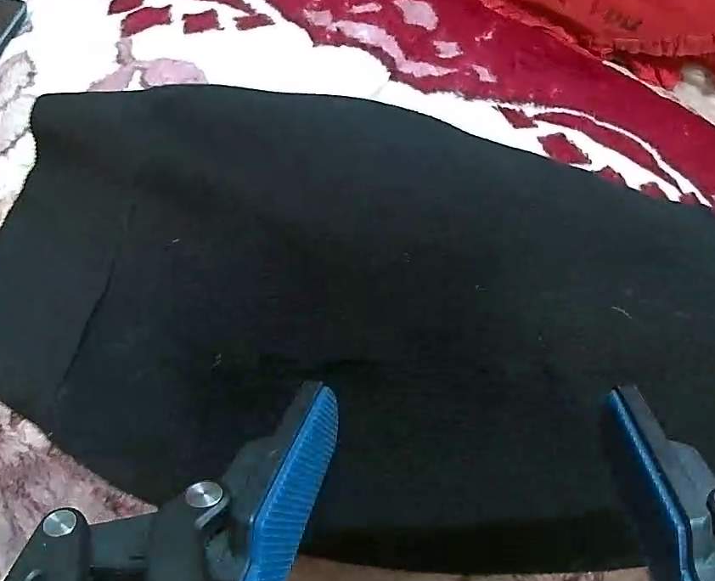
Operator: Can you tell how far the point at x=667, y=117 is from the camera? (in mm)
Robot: Looking through the camera, the point at x=667, y=117 is about 284 millimetres away.
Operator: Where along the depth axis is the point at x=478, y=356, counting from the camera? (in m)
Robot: The point at x=478, y=356 appears at a camera distance of 0.155 metres.
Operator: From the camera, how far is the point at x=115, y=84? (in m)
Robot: The point at x=115, y=84 lies at roughly 0.216 metres from the camera.
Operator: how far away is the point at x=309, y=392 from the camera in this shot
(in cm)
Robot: The depth of the point at x=309, y=392 is 11.7 centimetres.
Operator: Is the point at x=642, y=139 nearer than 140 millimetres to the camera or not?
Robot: Nope.
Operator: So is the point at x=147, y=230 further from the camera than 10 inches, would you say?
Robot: Nope.
